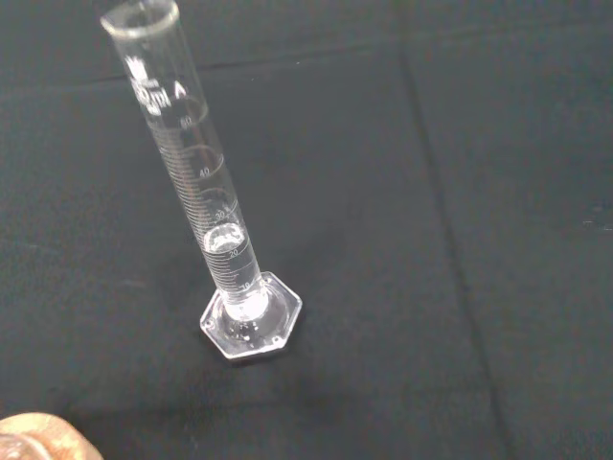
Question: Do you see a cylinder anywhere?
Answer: yes

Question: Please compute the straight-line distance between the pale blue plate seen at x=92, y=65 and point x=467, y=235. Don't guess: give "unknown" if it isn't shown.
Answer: unknown

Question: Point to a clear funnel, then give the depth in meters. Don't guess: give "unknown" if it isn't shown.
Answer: unknown

